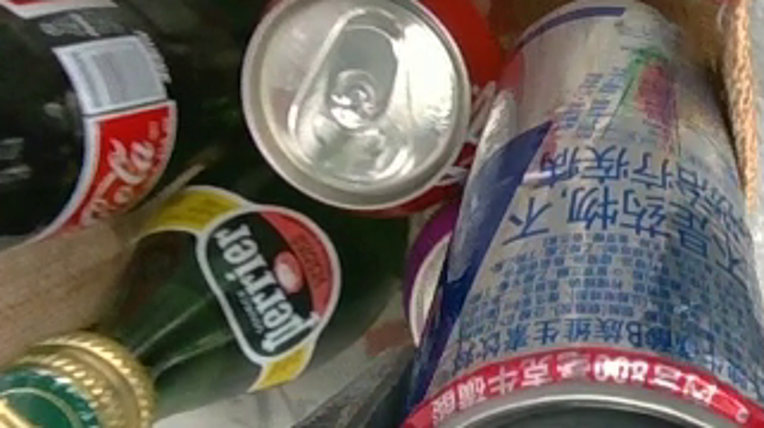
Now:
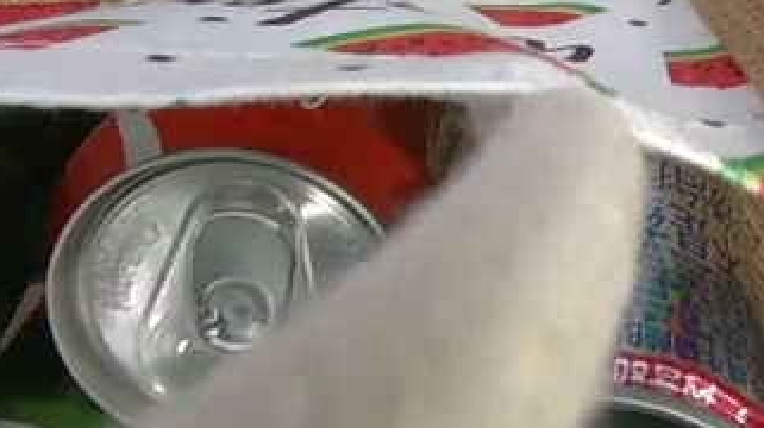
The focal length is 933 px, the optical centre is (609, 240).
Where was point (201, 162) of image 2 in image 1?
out of view
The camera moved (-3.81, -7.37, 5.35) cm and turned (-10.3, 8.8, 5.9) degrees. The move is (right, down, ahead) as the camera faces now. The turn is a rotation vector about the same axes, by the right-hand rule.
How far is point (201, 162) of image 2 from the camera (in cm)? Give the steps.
In image 1: out of view, so can't triangulate
Estimated depth ~ 13.2 cm
